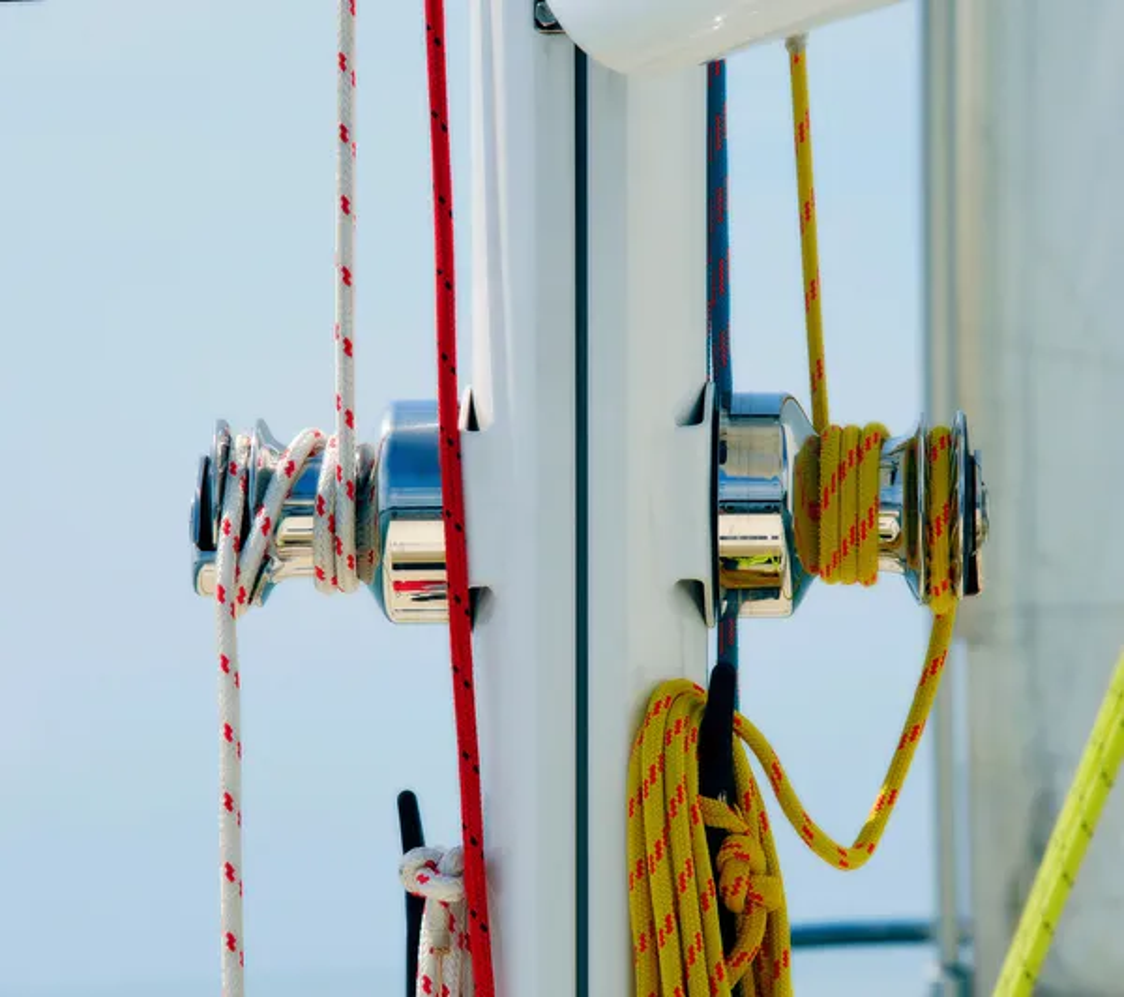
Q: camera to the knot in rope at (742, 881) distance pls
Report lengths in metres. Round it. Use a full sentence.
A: The knot in rope at (742, 881) lies at roughly 1.53 metres from the camera.
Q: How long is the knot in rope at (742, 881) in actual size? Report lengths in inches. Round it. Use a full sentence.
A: A ruler laid along the knot in rope at (742, 881) would read about 3 inches.
